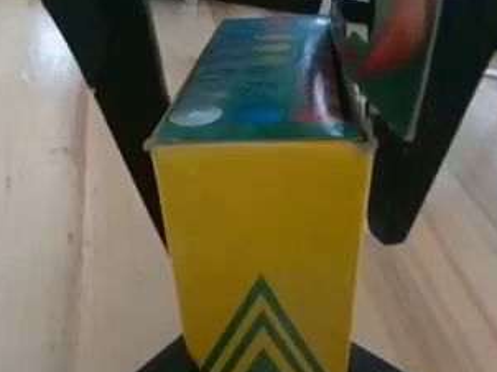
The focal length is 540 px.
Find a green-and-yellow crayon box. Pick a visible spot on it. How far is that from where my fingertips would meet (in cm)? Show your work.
Where the fingertips would meet: pixel (272, 355), depth ≈ 10.9 cm
Green-and-yellow crayon box: pixel (260, 144), depth ≈ 6.4 cm
Ahead = object depth - fingertip depth = 6.4 - 10.9 = -4.5 cm
Right of the fingertips ≈ -0.6 cm
Down from the fingertips ≈ -3.3 cm
Total distance = sqrt(ahead^2 + right^2 + down^2) = sqrt((-4.5)^2 + (-0.6)^2 + (-3.3)^2) = 5.6 cm
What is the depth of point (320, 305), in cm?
7.7
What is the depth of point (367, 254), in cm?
23.7
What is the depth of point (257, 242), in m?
0.072
